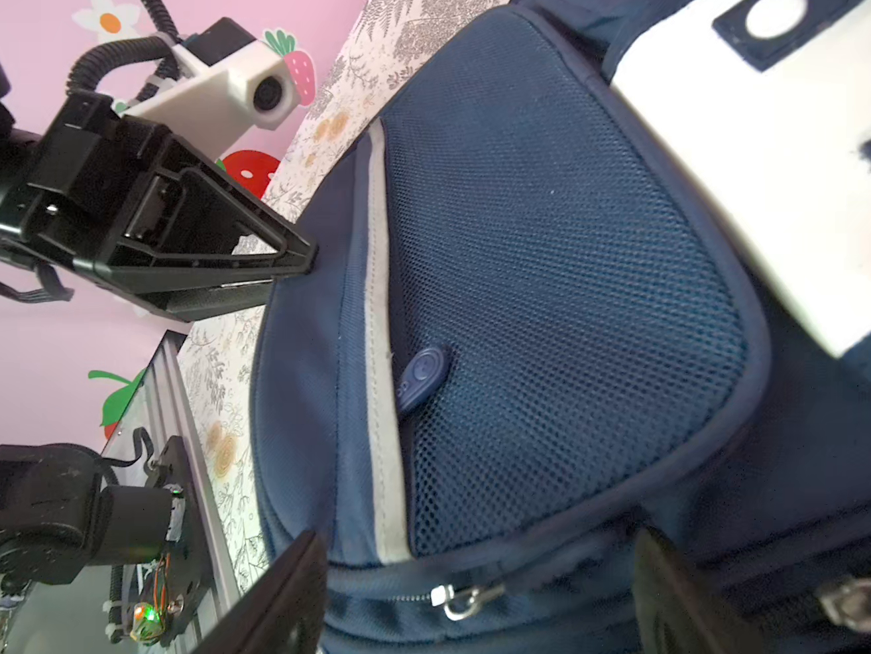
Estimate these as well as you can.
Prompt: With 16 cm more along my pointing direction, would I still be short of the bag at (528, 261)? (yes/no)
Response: no

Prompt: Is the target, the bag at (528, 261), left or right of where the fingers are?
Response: right

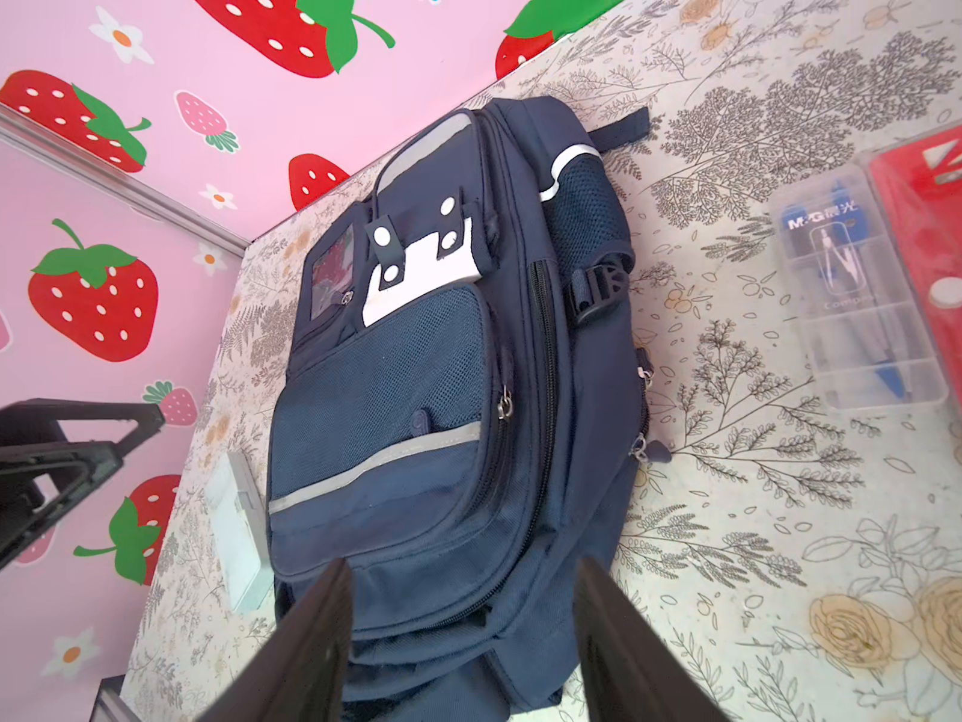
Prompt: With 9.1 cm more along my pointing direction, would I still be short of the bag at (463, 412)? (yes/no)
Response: yes

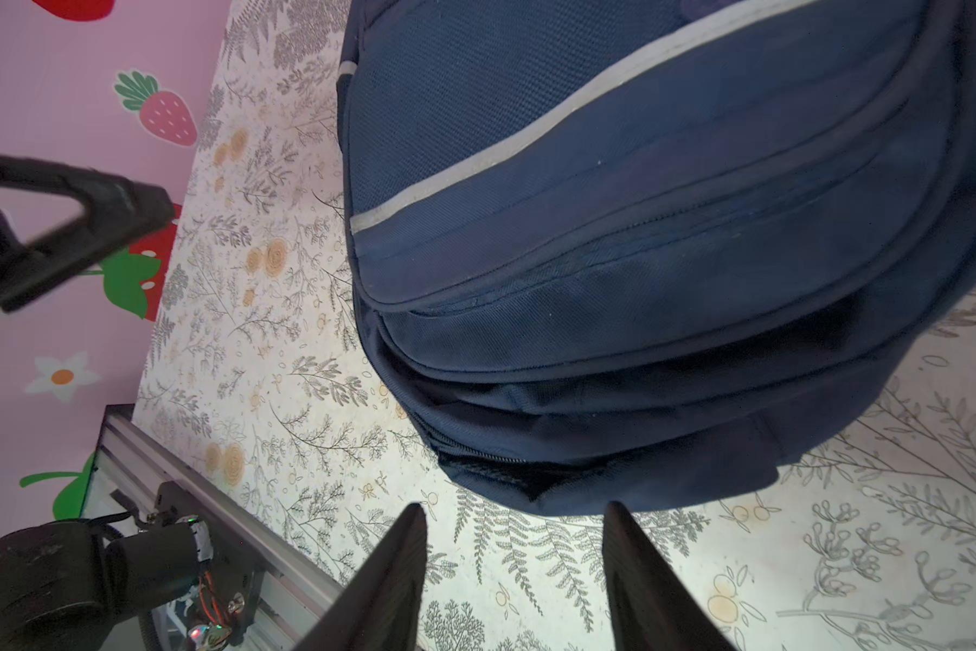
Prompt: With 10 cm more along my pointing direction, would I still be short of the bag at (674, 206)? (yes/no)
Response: no

